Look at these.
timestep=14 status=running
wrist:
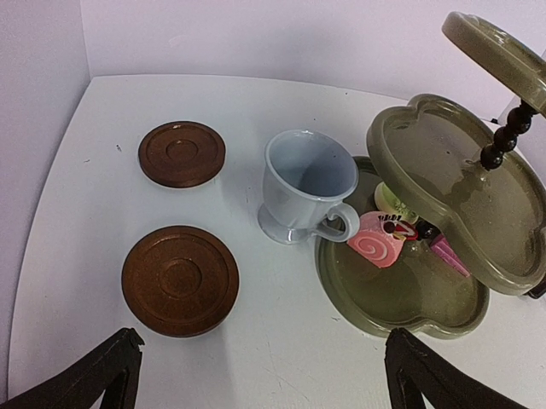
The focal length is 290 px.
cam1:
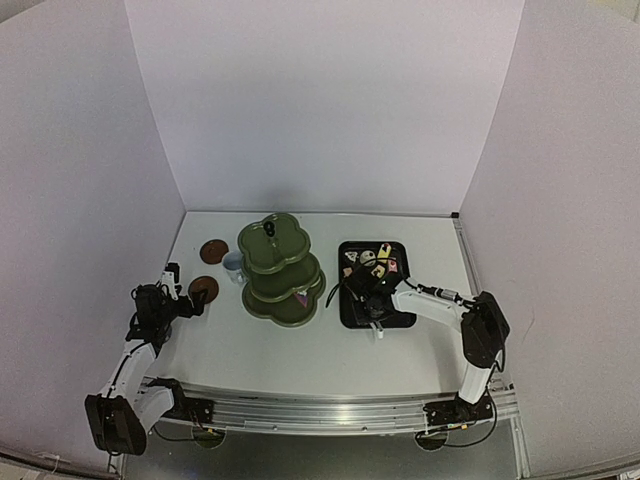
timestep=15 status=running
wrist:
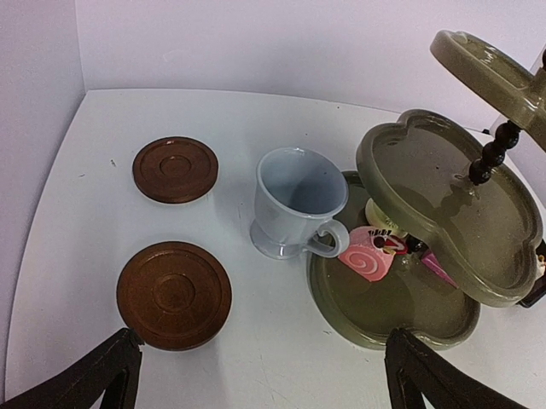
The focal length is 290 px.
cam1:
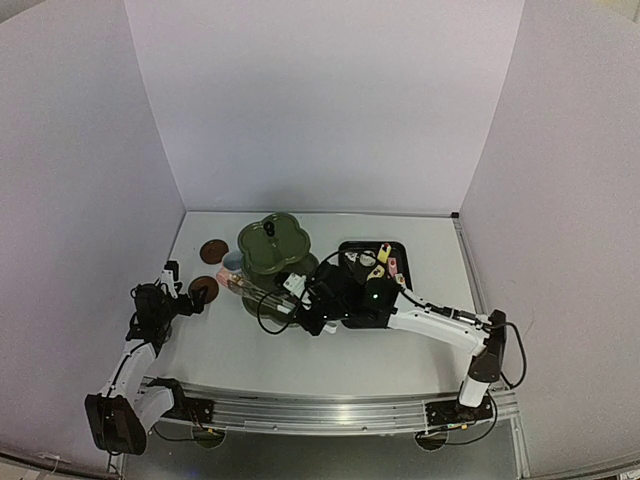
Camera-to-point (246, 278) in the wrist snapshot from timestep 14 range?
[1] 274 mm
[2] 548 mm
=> [1]
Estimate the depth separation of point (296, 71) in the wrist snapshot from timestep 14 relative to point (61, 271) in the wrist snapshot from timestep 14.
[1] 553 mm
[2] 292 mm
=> [2]
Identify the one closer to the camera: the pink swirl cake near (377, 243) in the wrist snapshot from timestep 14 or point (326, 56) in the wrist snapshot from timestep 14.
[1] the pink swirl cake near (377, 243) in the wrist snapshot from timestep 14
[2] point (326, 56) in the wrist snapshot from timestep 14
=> [1]
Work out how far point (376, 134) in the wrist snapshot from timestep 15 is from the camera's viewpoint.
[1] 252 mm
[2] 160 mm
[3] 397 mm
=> [1]
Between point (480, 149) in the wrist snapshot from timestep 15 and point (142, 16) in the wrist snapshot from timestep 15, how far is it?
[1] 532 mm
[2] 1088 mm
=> [1]
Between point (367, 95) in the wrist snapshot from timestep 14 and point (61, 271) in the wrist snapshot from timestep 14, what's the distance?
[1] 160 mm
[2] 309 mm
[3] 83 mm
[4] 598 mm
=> [4]
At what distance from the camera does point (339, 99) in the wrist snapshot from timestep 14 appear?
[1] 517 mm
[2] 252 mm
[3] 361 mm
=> [1]
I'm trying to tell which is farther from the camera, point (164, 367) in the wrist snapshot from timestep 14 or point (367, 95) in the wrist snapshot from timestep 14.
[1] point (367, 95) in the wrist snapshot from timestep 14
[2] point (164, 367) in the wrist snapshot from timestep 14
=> [1]
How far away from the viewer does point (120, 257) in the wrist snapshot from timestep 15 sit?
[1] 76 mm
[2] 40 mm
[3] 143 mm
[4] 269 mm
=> [4]
